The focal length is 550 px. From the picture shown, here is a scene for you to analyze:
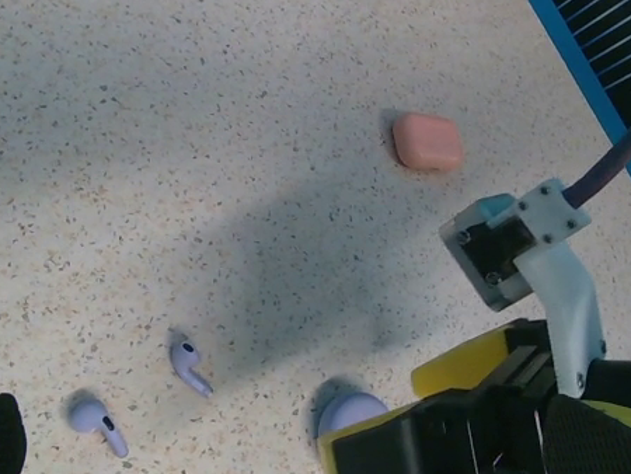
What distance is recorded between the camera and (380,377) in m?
0.353

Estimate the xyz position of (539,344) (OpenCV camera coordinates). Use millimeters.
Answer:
(104, 50, 262)

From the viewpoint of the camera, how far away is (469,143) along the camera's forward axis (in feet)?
1.560

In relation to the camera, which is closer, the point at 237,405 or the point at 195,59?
the point at 237,405

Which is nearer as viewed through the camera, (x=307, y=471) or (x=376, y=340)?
(x=307, y=471)

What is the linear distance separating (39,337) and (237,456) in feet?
0.390

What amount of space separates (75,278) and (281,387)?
12.9 centimetres

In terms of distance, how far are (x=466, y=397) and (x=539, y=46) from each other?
20.06 inches

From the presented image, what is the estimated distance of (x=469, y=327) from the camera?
40.8 centimetres

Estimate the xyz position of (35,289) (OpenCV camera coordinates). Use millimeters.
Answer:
(-138, 26, 260)

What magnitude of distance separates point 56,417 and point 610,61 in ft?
2.187

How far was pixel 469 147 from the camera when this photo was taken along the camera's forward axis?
47.3 centimetres

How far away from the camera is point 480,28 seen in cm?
54.1

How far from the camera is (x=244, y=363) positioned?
307 mm

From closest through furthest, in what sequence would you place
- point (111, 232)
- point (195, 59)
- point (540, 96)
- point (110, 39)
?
point (111, 232) < point (110, 39) < point (195, 59) < point (540, 96)

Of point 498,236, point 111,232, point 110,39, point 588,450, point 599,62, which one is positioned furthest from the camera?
point 599,62

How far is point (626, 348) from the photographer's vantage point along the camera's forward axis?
0.500 metres

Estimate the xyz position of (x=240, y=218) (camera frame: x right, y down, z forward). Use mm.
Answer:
(-46, -12, 334)

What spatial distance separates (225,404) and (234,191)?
12.7 cm

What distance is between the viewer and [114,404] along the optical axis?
0.865ft

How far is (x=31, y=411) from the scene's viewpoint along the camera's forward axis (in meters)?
0.243

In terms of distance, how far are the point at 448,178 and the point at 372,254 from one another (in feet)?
0.366

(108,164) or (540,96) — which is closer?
(108,164)
